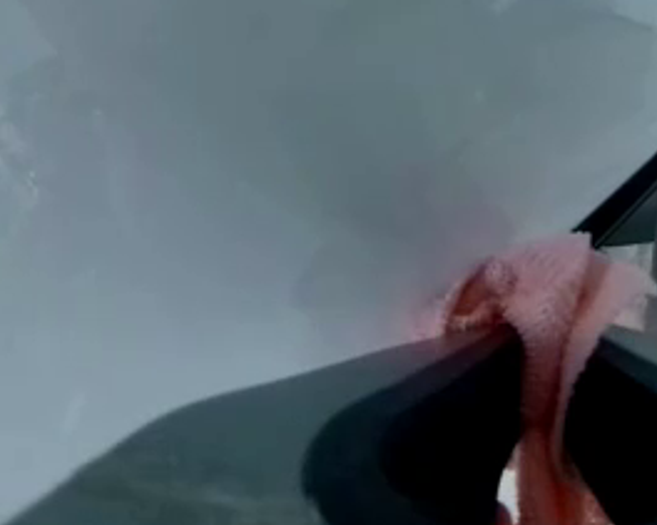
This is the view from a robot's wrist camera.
Input: Which lies at the greater depth: point x=431, y=274 or point x=329, y=185?
A: point x=431, y=274 B: point x=329, y=185
Output: A
Input: Which lies at the greater depth: the cloth at x=538, y=324 or point x=469, y=255?
A: the cloth at x=538, y=324 B: point x=469, y=255
Output: B
Input: Which lies at the greater depth: point x=434, y=391 or point x=210, y=327?
A: point x=434, y=391 B: point x=210, y=327
Output: B
Input: How far is it from point x=469, y=255 over to the cloth at x=538, y=324?
A: 3.2 centimetres B: 1.8 centimetres C: 1.0 centimetres D: 5.6 centimetres
Output: A
Input: the depth at point x=461, y=210?
A: 6.2 centimetres B: 10.1 centimetres
Output: B
Input: Estimate, in the real 3D scene, the distance from point x=329, y=185 to point x=431, y=274.
A: 7.9 centimetres B: 4.4 centimetres C: 14.3 centimetres D: 2.4 centimetres
Output: B
Input: What's the straight distance from point x=434, y=391 over to point x=496, y=113?
A: 14.6 centimetres B: 6.8 centimetres
Output: B
Input: What's the spatial distance between point x=210, y=327 and point x=461, y=210?
A: 25.5 centimetres B: 6.9 centimetres C: 10.6 centimetres D: 16.5 centimetres
Output: B
